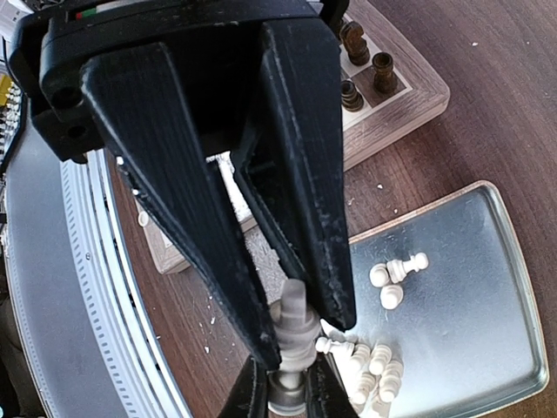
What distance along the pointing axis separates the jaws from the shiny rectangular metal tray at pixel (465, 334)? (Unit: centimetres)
About 6.0 centimetres.
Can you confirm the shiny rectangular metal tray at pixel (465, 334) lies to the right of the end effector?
Yes.
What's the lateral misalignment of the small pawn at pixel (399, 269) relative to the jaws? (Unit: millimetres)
Right 76 millimetres.
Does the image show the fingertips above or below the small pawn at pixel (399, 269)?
Below.
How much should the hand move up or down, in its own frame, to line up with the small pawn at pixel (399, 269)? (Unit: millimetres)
Down 26 millimetres.
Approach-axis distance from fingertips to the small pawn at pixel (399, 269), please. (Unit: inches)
About 3.6 inches.
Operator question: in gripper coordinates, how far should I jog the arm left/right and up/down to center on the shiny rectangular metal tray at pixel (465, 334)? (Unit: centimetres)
Right 13.2 centimetres and down 6.9 centimetres.
